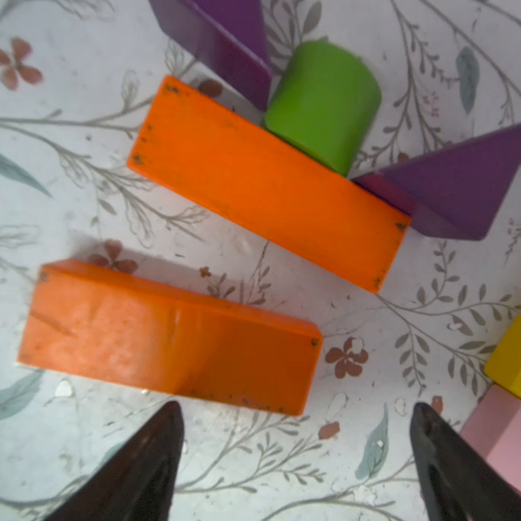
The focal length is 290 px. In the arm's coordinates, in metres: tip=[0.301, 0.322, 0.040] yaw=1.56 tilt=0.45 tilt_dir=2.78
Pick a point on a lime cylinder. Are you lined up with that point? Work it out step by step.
Lime cylinder: pixel (328, 96)
Where the gripper would land: (296, 409)
Error right in the picture ≈ 0.008 m
Error up in the picture ≈ 0.097 m
Picture right, in the arm's axes = (cos(yaw), sin(yaw)) = (cos(1.56), sin(1.56)) = (0.011, 1.000)
Picture up, in the arm's axes = (-sin(yaw), cos(yaw)) = (-1.000, 0.011)
Move = error right * picture right + error up * picture up = 0.008 * (0.011, 1.000) + 0.097 * (-1.000, 0.011) = (-0.097, 0.009) m
Target = tip + move = (0.301, 0.322) + (-0.097, 0.009) = (0.204, 0.331) m
Distance to move = sqrt((-0.097)^2 + 0.009^2) = 0.097 m
Lined up (within 0.02 m)? 0.097 >= 0.02, so no
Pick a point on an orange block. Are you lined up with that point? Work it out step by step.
Orange block: pixel (117, 328)
Where the gripper would land: (296, 409)
Error right in the picture ≈ -0.056 m
Error up in the picture ≈ 0.029 m
Picture right, in the arm's axes = (cos(yaw), sin(yaw)) = (cos(1.56), sin(1.56)) = (0.011, 1.000)
Picture up, in the arm's axes = (-sin(yaw), cos(yaw)) = (-1.000, 0.011)
Move = error right * picture right + error up * picture up = -0.056 * (0.011, 1.000) + 0.029 * (-1.000, 0.011) = (-0.030, -0.056) m
Target = tip + move = (0.301, 0.322) + (-0.030, -0.056) = (0.271, 0.266) m
Distance to move = sqrt((-0.030)^2 + (-0.056)^2) = 0.064 m
Lined up (within 0.02 m)? 0.064 >= 0.02, so no
